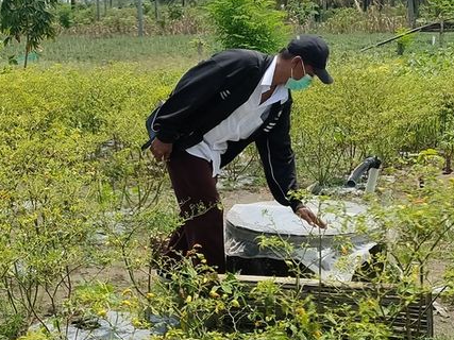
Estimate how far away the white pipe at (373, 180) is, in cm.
543.0
